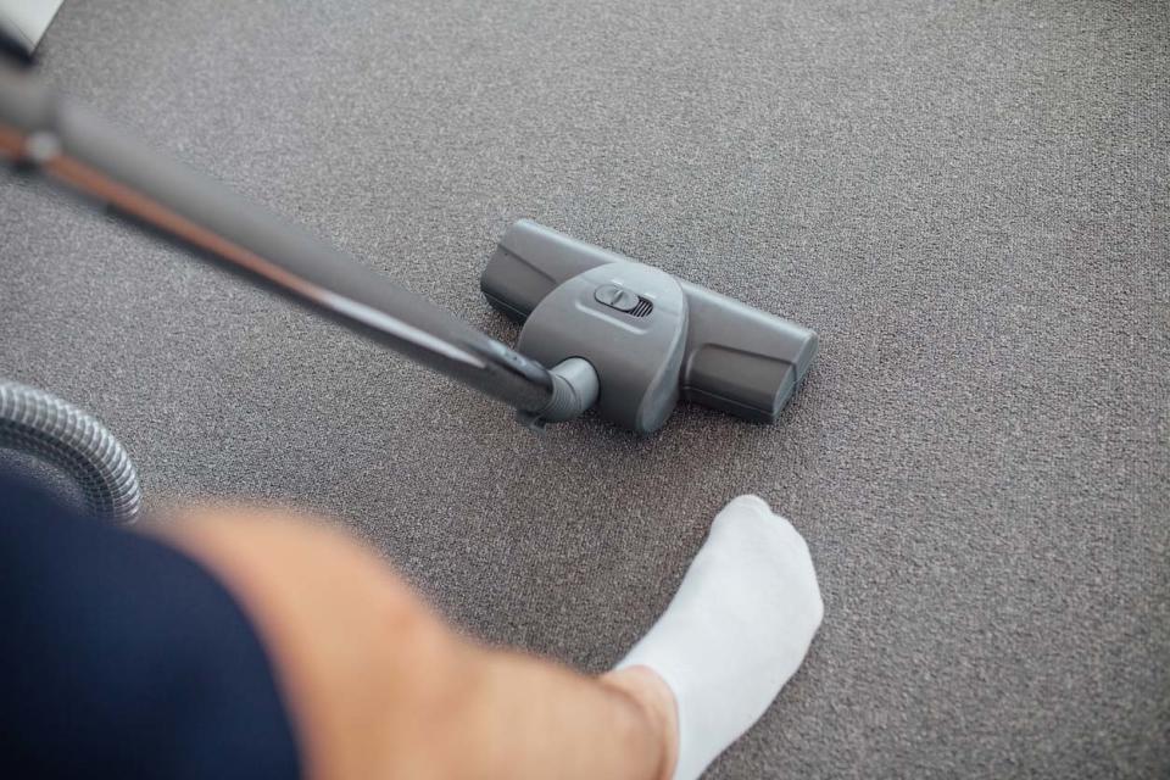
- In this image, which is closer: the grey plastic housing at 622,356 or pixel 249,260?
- Pixel 249,260
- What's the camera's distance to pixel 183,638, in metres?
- 0.638 metres
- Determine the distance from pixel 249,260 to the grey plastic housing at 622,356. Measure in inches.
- 15.0 inches
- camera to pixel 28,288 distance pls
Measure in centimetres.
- 121.5 centimetres
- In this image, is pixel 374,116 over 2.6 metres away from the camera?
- No
